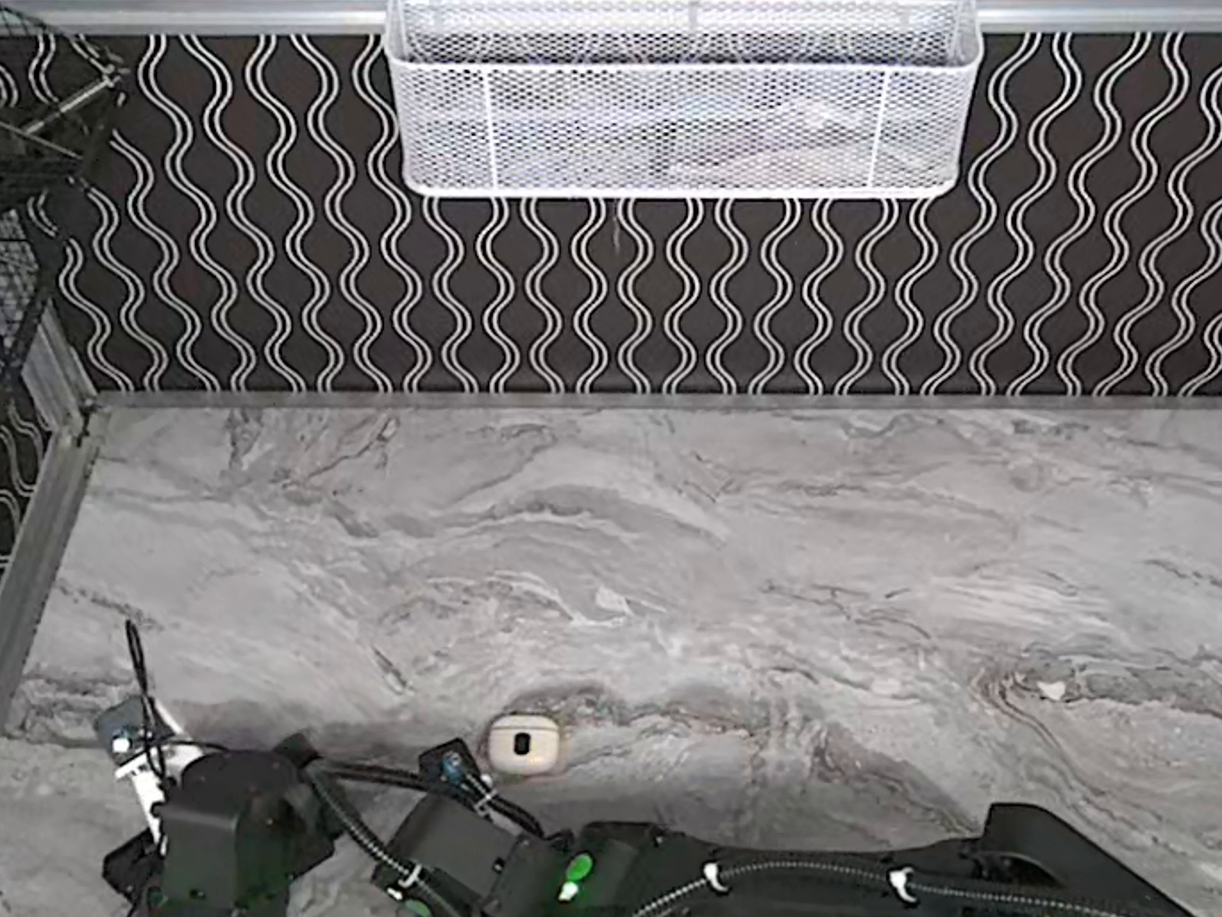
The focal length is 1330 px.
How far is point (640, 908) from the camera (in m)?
0.635
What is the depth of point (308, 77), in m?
1.025
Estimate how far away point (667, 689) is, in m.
1.038
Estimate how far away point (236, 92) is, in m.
1.031
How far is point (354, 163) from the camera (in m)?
1.089
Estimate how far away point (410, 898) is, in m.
0.696
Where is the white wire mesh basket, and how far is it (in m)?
(792, 97), 0.967 m
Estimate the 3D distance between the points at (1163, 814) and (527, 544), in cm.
53.9
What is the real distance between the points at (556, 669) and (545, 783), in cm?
10.0
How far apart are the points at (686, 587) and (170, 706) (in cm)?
41.8
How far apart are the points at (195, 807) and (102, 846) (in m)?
0.366
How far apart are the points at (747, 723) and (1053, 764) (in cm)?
22.9
